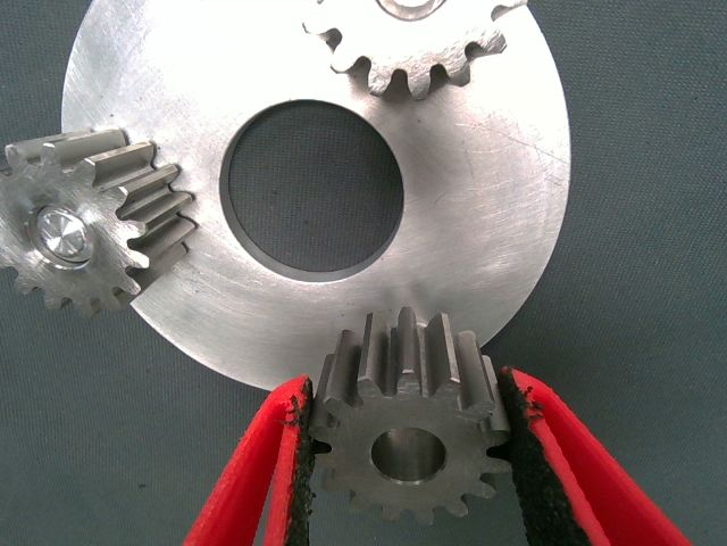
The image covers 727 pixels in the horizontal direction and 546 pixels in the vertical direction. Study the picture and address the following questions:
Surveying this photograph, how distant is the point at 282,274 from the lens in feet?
0.41

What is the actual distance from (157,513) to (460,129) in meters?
0.18

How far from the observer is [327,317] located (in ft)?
0.42

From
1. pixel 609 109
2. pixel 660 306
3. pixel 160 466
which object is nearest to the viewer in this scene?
pixel 609 109

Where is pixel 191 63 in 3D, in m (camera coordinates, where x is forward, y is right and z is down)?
(0.102, -0.041, -0.051)

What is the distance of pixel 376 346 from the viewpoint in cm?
9.1

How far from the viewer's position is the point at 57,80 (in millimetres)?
111

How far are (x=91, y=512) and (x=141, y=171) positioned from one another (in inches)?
6.07

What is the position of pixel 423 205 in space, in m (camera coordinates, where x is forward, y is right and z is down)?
(0.113, 0.015, -0.019)

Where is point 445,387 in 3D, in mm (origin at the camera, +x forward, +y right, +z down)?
(80, 15, 19)

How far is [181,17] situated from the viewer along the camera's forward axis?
9.9 cm

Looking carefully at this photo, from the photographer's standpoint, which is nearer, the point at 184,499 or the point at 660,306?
the point at 660,306

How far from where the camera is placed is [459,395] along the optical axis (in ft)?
0.27

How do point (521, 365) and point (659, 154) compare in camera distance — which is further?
point (521, 365)

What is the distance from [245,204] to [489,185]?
0.214 ft

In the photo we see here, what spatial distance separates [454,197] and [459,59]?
4.0 centimetres

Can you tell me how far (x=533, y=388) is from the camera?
8.3 centimetres

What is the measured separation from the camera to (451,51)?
0.245 ft

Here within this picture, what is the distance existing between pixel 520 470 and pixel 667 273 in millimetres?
78

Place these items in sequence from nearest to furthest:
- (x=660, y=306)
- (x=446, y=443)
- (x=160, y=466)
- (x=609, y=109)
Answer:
(x=446, y=443)
(x=609, y=109)
(x=660, y=306)
(x=160, y=466)

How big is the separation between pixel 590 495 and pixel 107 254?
10.3cm

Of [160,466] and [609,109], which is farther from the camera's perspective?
[160,466]

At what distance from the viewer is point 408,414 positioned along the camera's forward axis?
8.3cm
